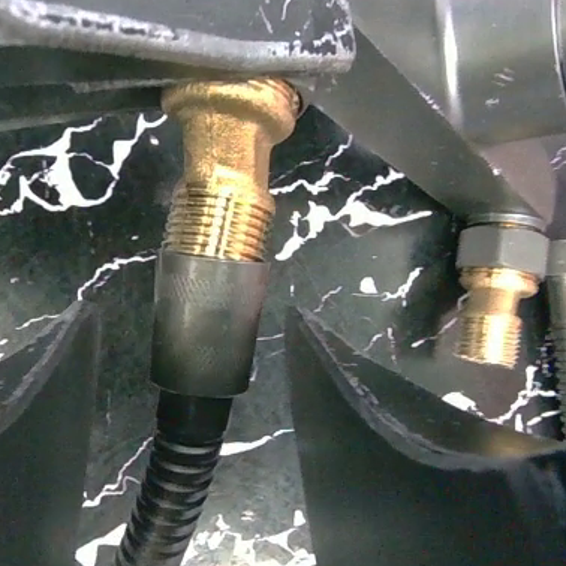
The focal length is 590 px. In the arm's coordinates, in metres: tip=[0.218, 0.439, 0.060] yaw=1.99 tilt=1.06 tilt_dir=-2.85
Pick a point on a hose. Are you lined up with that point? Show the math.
Hose: pixel (162, 523)
Going straight down, the gripper lands at: (190, 320)
Error right in the image: about -0.012 m
Error up in the image: about -0.041 m
Image right, in the arm's axes = (cos(yaw), sin(yaw)) = (cos(1.99), sin(1.99)) = (-0.407, 0.913)
Image up, in the arm's axes = (-sin(yaw), cos(yaw)) = (-0.913, -0.407)
Move = error right * image right + error up * image up = -0.012 * (-0.407, 0.913) + (-0.041) * (-0.913, -0.407) = (0.042, 0.006) m
Target = tip + move = (0.218, 0.439) + (0.042, 0.006) = (0.260, 0.445) m
Length of the move = sqrt(0.042^2 + 0.006^2) = 0.042 m
Lined up (within 0.02 m)? 0.042 >= 0.02, so no
